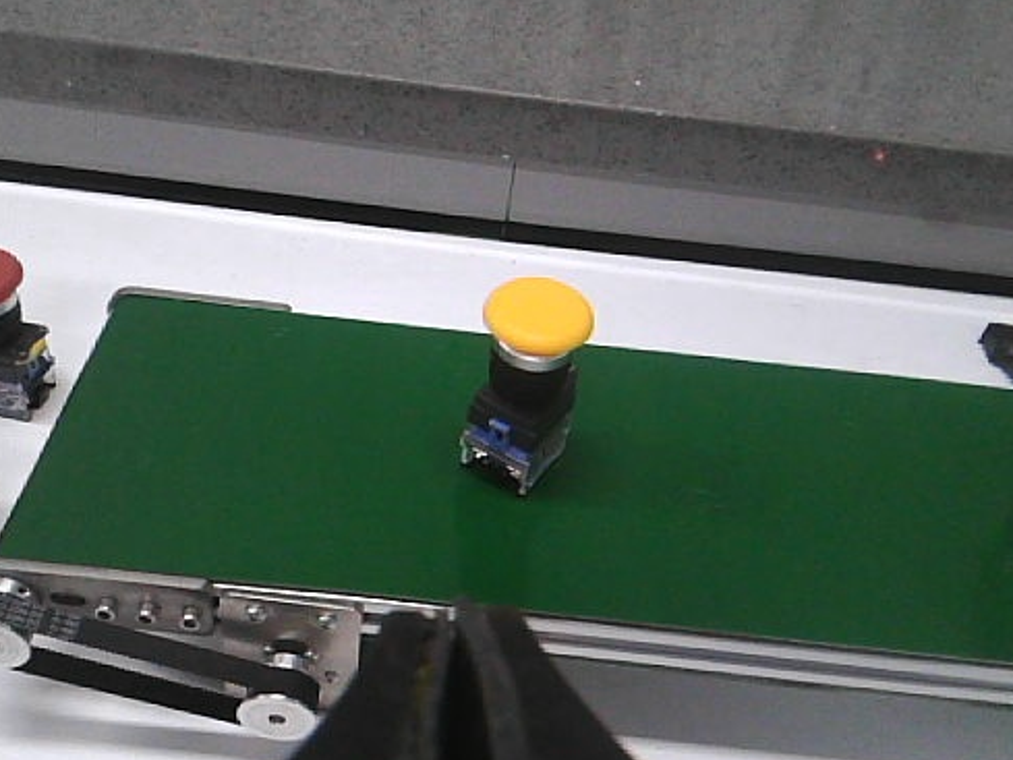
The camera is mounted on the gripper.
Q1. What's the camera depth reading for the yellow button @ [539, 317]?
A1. 0.335 m

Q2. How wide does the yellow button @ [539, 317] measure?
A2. 0.036 m

